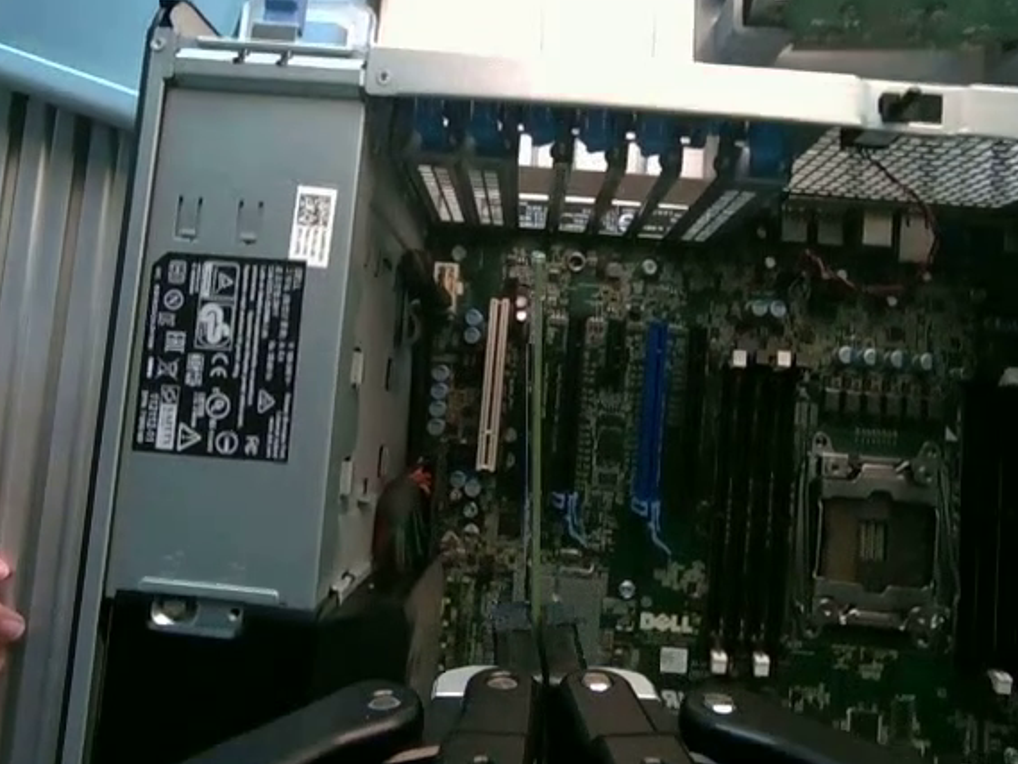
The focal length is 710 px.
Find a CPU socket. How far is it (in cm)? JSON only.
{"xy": [873, 559], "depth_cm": 35.0}
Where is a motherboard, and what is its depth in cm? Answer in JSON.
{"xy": [759, 455], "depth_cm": 35.6}
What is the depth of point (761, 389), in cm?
35.6
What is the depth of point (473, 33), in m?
0.40
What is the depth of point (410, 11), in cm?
40.1
